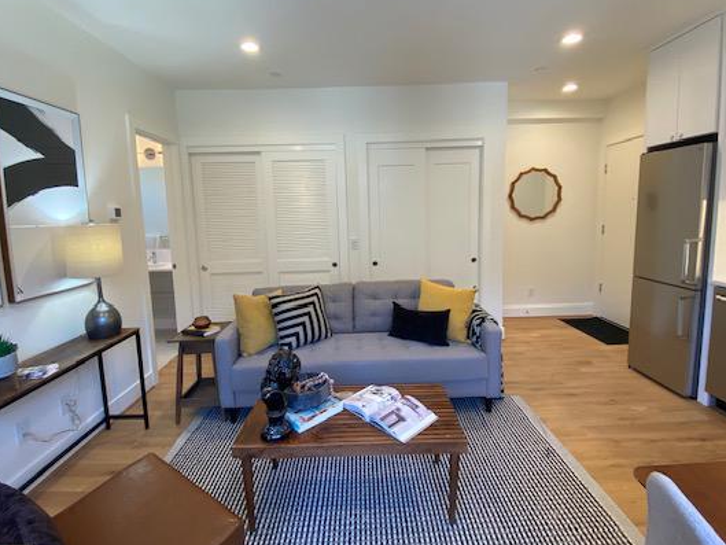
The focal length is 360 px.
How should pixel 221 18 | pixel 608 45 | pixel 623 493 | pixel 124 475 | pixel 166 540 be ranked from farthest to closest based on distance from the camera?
pixel 608 45 → pixel 221 18 → pixel 623 493 → pixel 124 475 → pixel 166 540

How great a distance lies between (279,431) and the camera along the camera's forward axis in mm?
1639

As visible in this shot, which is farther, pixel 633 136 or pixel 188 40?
pixel 633 136

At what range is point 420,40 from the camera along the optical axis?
2542mm

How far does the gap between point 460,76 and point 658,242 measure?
2.17m

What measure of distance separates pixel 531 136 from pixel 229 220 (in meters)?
3.67

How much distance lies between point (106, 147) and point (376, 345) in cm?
239

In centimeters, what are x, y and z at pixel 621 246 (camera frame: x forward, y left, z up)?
(410, -294, 31)

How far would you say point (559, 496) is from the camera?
183 centimetres

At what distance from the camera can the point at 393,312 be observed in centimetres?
289

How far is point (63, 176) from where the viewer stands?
2.15 metres

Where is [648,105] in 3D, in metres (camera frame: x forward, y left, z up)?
(2.77, -2.25, 1.33)

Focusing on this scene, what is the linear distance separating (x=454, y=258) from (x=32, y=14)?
367 cm

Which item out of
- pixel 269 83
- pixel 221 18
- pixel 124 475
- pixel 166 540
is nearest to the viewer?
pixel 166 540

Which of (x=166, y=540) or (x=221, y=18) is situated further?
(x=221, y=18)

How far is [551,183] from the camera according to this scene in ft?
14.4

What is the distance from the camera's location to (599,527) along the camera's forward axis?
166 cm

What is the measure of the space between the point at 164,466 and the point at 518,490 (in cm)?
163

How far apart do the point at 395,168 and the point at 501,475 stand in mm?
2816

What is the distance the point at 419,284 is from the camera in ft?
9.86

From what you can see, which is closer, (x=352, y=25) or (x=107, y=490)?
(x=107, y=490)

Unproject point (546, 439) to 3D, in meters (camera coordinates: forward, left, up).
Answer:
(2.25, -1.11, -1.00)

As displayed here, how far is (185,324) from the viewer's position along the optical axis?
12.8 ft
